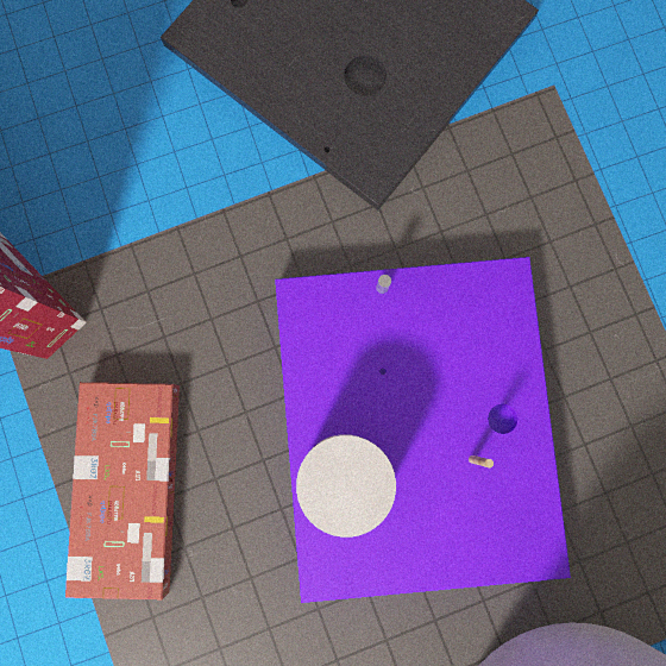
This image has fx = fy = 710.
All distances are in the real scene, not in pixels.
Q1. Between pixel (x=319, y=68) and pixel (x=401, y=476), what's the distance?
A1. roughly 27.1 centimetres

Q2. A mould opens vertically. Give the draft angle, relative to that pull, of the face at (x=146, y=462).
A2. roughly 90 degrees

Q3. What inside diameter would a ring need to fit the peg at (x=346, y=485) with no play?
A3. roughly 5.3 centimetres

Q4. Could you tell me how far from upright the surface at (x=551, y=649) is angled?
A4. roughly 3 degrees

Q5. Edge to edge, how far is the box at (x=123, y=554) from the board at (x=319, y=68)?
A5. roughly 17.1 centimetres

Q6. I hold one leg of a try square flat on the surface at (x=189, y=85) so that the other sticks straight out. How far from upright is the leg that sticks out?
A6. roughly 0 degrees

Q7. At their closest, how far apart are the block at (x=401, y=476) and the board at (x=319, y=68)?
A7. roughly 4.4 centimetres

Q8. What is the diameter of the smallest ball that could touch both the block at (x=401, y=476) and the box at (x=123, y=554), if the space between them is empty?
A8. roughly 6.8 centimetres

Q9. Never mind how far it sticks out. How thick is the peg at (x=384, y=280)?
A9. roughly 0.8 centimetres

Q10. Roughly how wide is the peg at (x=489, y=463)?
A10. roughly 0.5 centimetres

